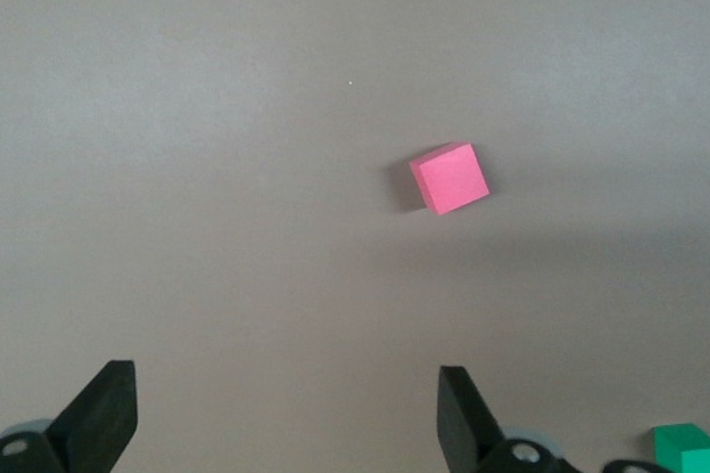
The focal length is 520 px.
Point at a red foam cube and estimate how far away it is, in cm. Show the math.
Location: (450, 177)
Edge pixels: (421, 189), (479, 165)
Span in the image = √((479 - 421)² + (189 - 165)²) = 63 px
Actual span ≈ 6.5 cm
Distance from the camera = focal length · actual span / span in the image = 520 · 6.5 / 63 = 53.7 cm
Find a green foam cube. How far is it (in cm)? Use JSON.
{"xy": [685, 449], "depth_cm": 60.1}
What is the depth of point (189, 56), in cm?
59.0
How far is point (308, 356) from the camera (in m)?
0.637
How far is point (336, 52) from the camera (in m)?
0.587
